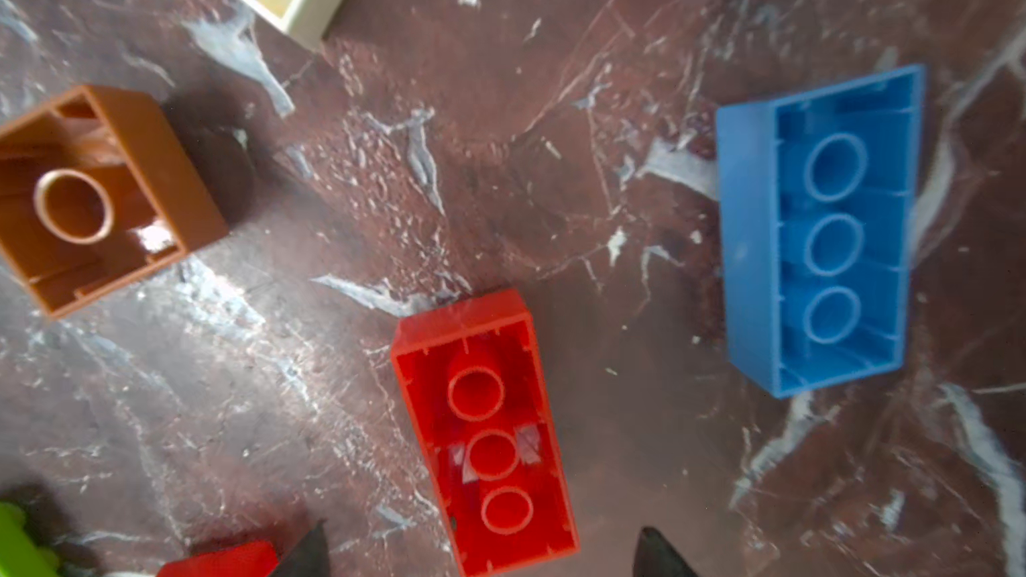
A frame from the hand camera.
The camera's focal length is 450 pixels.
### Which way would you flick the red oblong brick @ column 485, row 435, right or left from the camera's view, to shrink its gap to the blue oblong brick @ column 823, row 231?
right

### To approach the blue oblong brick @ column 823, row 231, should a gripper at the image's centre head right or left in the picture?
right

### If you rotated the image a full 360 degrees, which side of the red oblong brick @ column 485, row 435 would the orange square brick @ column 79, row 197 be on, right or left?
left

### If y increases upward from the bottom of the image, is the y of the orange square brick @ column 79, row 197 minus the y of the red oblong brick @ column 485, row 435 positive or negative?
positive

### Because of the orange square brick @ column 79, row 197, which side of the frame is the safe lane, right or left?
right

